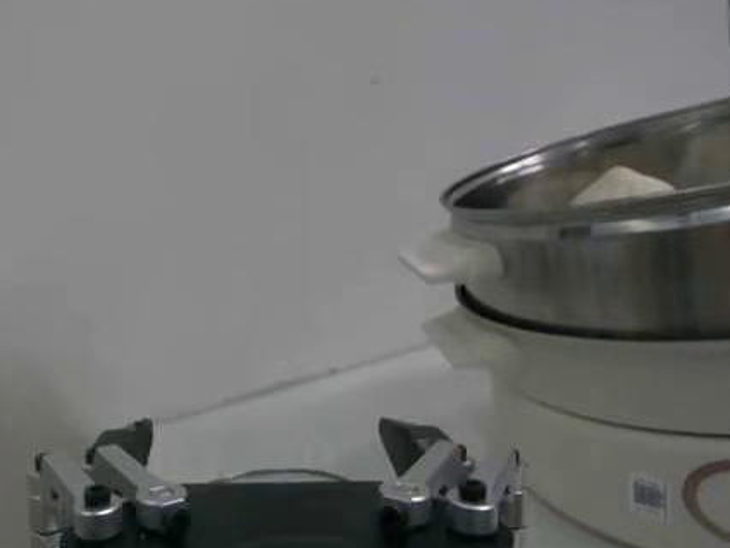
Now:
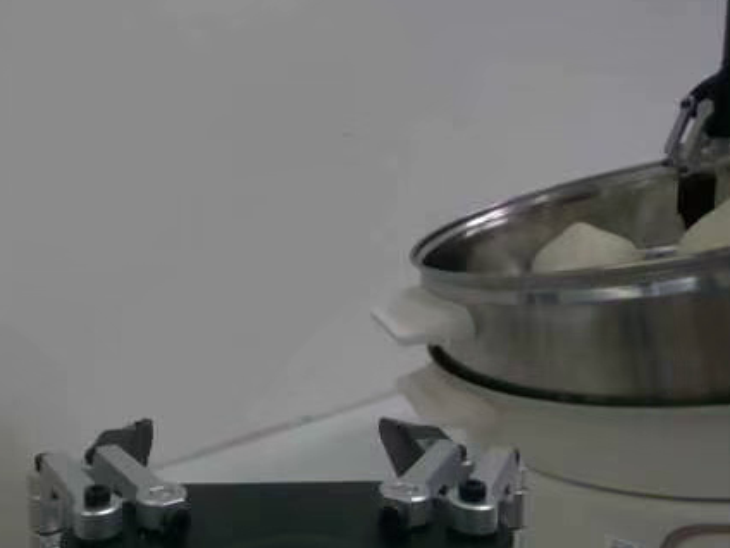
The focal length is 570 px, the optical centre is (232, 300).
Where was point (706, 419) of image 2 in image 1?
out of view
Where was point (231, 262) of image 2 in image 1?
[260, 214]
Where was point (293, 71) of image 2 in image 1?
[325, 16]
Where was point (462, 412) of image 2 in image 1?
[488, 354]
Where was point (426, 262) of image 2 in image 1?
[455, 205]
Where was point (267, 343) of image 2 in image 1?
[295, 295]
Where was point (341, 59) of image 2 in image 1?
[376, 3]
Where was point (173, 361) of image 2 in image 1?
[201, 311]
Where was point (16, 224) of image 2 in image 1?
[48, 175]
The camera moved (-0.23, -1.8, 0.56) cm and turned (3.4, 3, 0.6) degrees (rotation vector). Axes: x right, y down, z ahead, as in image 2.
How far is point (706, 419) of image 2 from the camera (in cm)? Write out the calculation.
Same point in image 1: out of view, so can't triangulate
Depth ≈ 26.2 cm
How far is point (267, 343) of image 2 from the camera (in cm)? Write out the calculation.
Same point in image 1: (295, 295)
Lens distortion: small
Corrected for the turn = (295, 295) rotated by (-3.4, -3, -0.6) degrees = (265, 328)
Parallax in y = 328 - 343 = -15 px
Pixels from centre = 328 - 300 = 28 px
Depth = (focal length · move down - pixels from centre · move ahead) / parallax = (570 · (-1.8) - 28 · 0.56) / (-15) = (-1026 - 15.68) / (-15) = -1041.68 / (-15) = 69.4 cm
